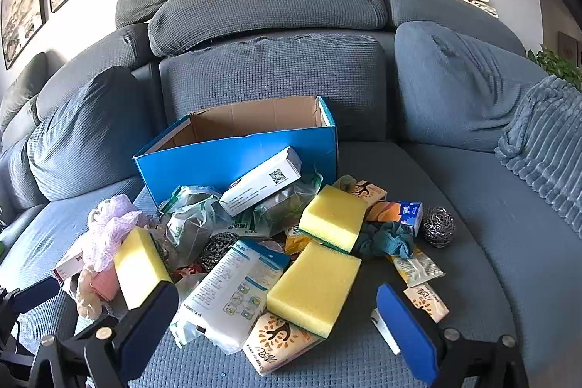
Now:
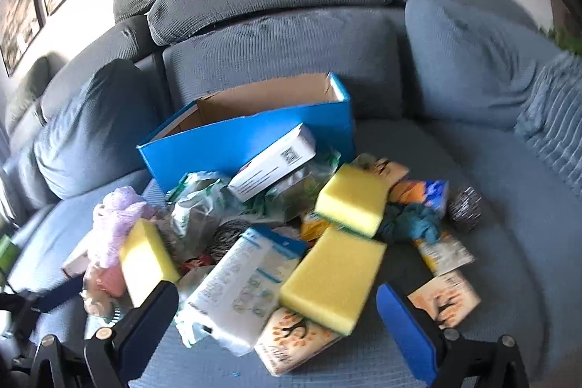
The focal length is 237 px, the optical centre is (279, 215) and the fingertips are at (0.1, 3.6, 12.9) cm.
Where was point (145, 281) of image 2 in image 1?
[139, 286]
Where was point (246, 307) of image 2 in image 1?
[236, 311]
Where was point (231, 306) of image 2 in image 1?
[222, 309]
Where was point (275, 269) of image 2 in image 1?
[262, 278]
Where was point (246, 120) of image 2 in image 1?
[237, 140]
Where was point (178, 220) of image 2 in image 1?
[173, 230]
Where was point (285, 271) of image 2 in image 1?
[271, 280]
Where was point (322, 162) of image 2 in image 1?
[306, 183]
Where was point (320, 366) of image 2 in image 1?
[302, 367]
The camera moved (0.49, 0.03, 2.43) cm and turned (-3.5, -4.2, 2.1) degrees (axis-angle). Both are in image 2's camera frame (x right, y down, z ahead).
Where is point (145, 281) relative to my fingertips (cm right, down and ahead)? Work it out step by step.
In image 1: (139, 286)
Lens distortion: too large to triangulate
Depth ≈ 20.0 cm
Right of the camera ≈ -13.1 cm
Down from the camera ≈ 6.5 cm
From the fingertips = (right, down, depth) - fingertips = (-13.1, 6.5, 20.0) - (0.1, 3.6, 12.9) = (-13.2, 2.9, 7.1) cm
If I closed now, would that point be between the fingertips? no
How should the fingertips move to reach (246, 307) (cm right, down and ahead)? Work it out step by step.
In image 1: (236, 311)
Lens distortion: too large to triangulate
Depth ≈ 16.5 cm
Right of the camera ≈ -2.5 cm
Down from the camera ≈ 6.8 cm
From the fingertips = (right, down, depth) - fingertips = (-2.5, 6.8, 16.5) - (0.1, 3.6, 12.9) = (-2.6, 3.2, 3.6) cm
If I closed now, would that point be between the fingertips? no
